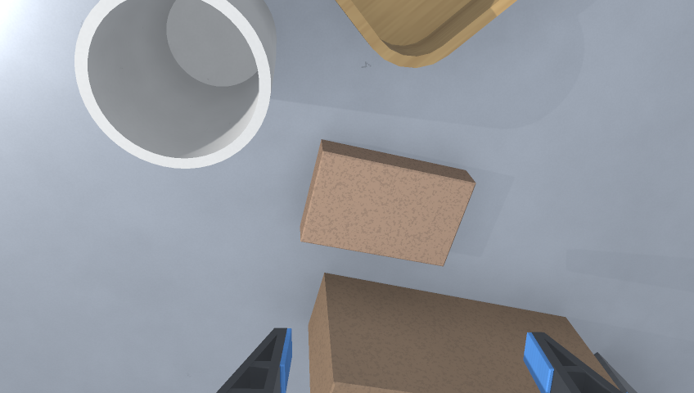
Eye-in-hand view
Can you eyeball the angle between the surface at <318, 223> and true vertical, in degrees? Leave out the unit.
90
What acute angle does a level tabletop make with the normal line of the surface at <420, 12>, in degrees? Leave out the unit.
90
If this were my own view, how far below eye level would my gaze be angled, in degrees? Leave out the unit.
64
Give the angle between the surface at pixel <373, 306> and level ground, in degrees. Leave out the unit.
90
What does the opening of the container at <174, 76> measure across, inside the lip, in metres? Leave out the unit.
0.046
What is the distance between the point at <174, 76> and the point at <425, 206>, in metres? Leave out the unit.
0.127
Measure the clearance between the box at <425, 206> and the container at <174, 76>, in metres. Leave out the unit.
0.039
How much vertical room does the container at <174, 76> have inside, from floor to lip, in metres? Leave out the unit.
0.084
